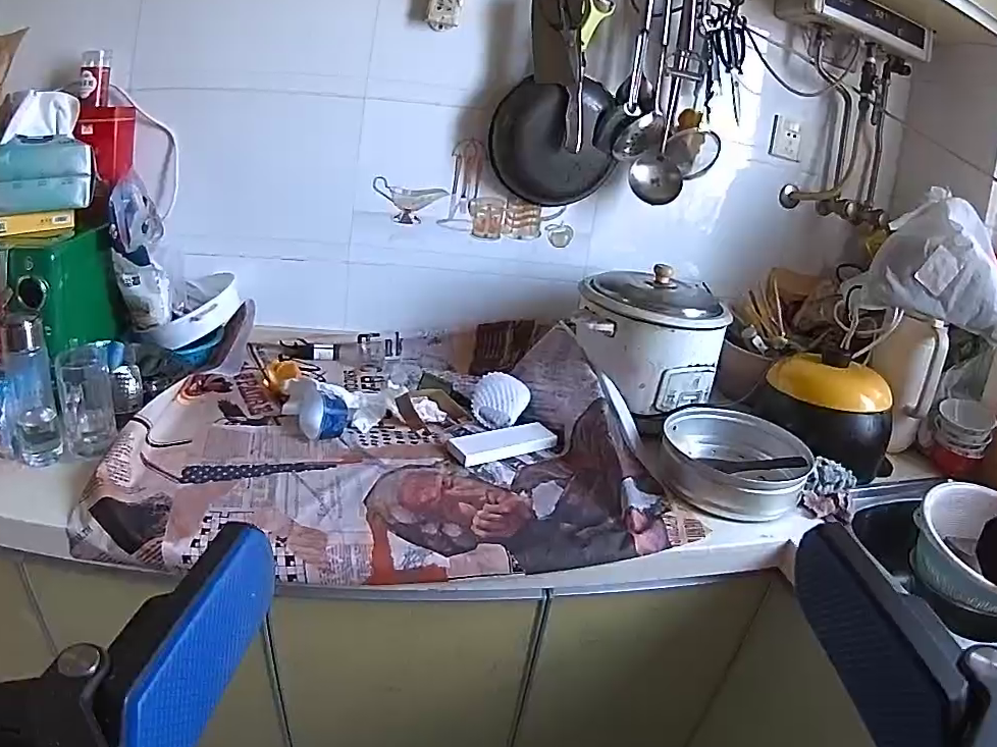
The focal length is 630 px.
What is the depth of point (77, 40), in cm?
76.3
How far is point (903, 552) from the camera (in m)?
0.81
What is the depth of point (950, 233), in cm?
87.0
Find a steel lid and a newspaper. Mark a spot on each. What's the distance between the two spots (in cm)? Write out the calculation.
Steel lid: pixel (661, 299), depth ≈ 93.1 cm
Newspaper: pixel (377, 505), depth ≈ 69.1 cm
Difference across the image ≈ 44.9 cm
Depth difference = 93.1 - 69.1 = 24.0 cm
Distance = √(difference across the image² + depth difference²) = √(44.9² + 24.0²) = 50.9 cm
